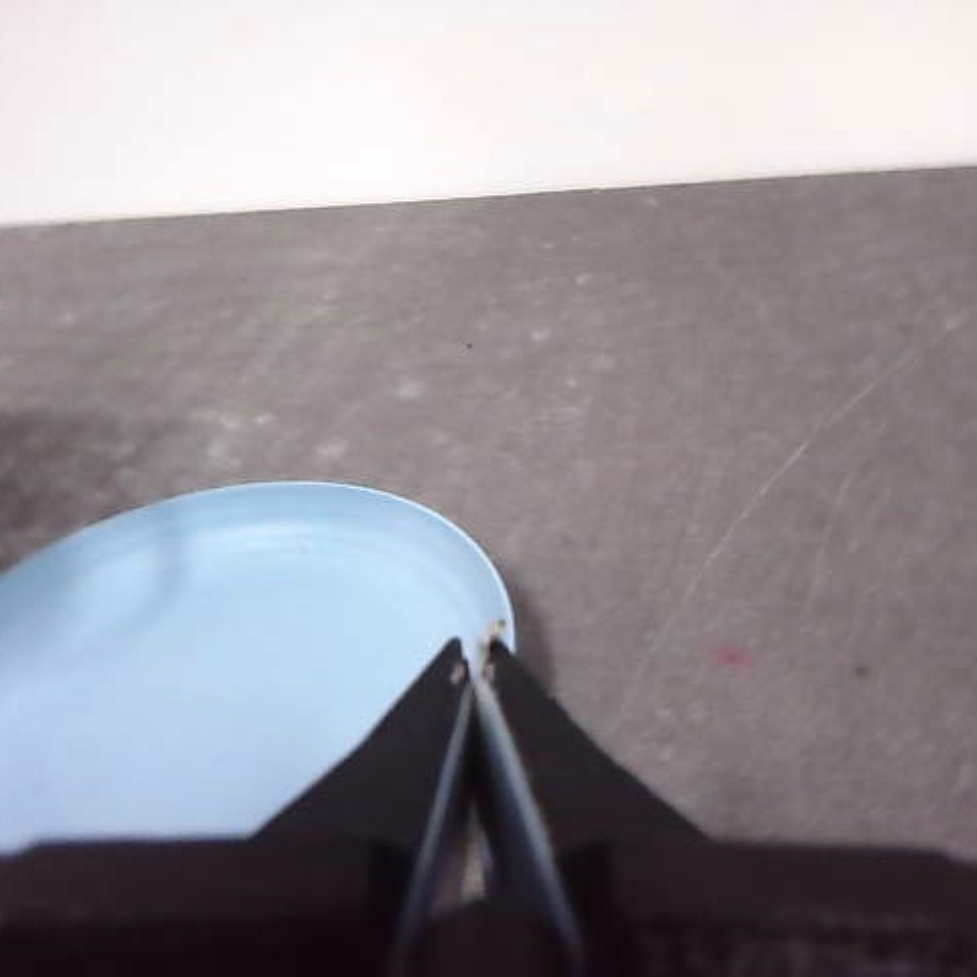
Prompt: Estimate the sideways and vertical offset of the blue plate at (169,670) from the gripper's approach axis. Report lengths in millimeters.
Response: Left 104 mm, then down 101 mm.

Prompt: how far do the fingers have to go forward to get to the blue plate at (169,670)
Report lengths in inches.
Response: Approx. 6.1 in.

